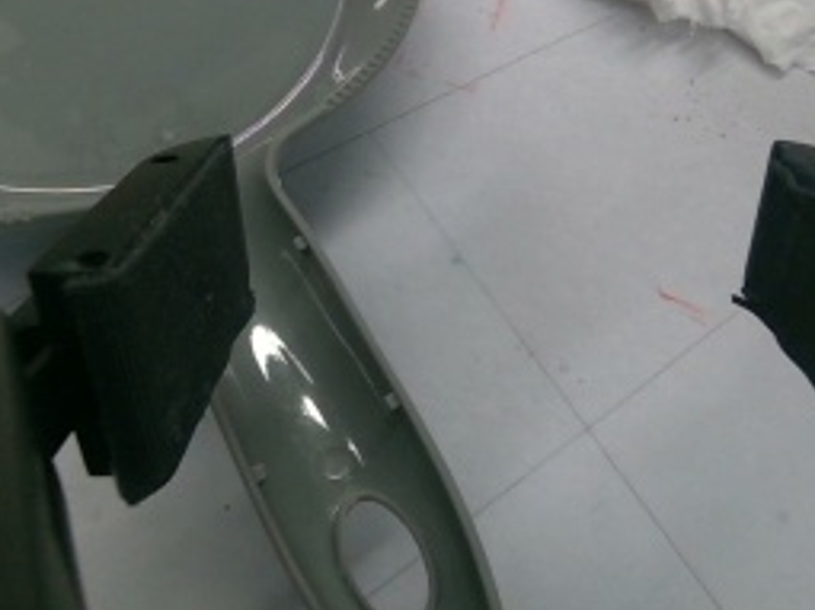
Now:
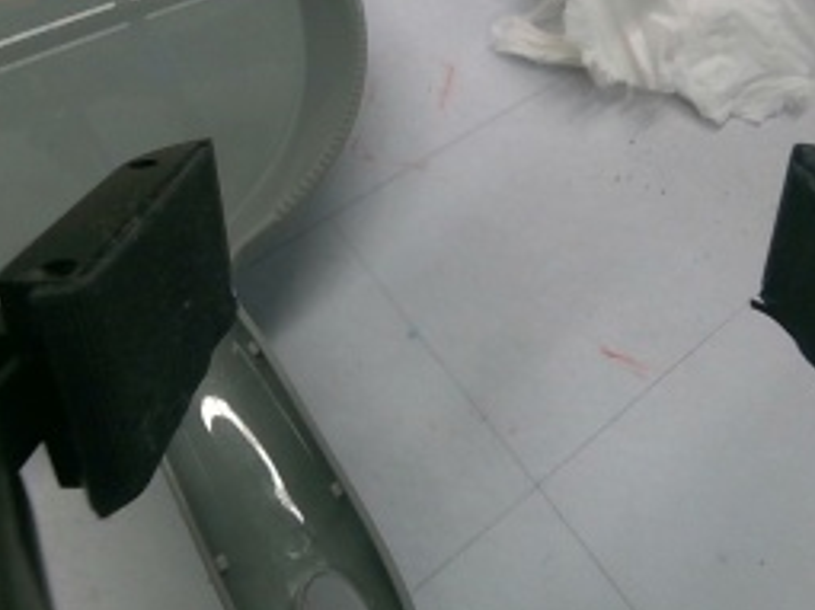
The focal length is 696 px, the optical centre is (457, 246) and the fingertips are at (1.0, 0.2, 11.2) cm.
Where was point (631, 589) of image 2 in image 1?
[685, 543]
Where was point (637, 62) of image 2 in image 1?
out of view
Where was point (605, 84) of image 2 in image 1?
[667, 19]
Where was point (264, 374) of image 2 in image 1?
[309, 275]
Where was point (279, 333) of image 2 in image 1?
[321, 239]
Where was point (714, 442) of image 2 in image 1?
[773, 395]
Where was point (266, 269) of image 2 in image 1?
[301, 178]
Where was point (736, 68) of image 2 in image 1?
[805, 14]
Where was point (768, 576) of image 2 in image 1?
out of view
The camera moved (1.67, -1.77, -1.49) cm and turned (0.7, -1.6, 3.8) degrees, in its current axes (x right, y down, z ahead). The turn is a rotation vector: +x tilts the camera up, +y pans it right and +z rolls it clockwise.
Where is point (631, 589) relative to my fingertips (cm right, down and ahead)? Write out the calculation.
Match in image 1: (685, 543)
Lens distortion: small
Corrected for the turn = (685, 543) rotated by (-0.7, 1.6, -3.8) degrees = (728, 539)
Shift in x = 728 - 631 = 97 px
Pixels from centre = 728 - 457 = 271 px
Depth = (focal length * move right - pixels from centre * move ahead) / shift = (696 * 1.67 - 271 * (-1.49)) / 97 = (1162.32 - (-403.79)) / 97 = 1566.11 / 97 = 16.1 cm
Right of the camera = (x - centre x) * depth / focal length = (631 - 457) * 16.1 / 696 = 4.0 cm
Down from the camera = (y - centre y) * depth / focal length = (589 - 246) * 16.1 / 696 = 7.9 cm
Offset = (right, down, depth) - fingertips = (4.0, 7.9, 16.1) - (1.0, 0.2, 11.2) = (3.0, 7.7, 4.9) cm
Is that point where the fingertips would close? no
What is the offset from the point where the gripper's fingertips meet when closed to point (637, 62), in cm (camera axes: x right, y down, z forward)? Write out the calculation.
Match in image 1: out of view, so can't triangulate
Depth by eye: about 21.5 cm
Right of the camera = (x - centre x) * depth / focal length = (637 - 457) * 21.5 / 696 = 5.6 cm
Down from the camera = (y - centre y) * depth / focal length = (62 - 246) * 21.5 / 696 = -5.7 cm
Offset = (right, down, depth) - fingertips = (5.6, -5.7, 21.5) - (1.0, 0.2, 11.2) = (4.6, -5.9, 10.3) cm
Is that point where the fingertips would close? no
